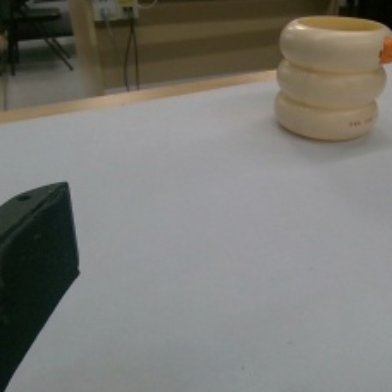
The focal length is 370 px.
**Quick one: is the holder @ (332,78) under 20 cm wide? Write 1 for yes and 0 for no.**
1

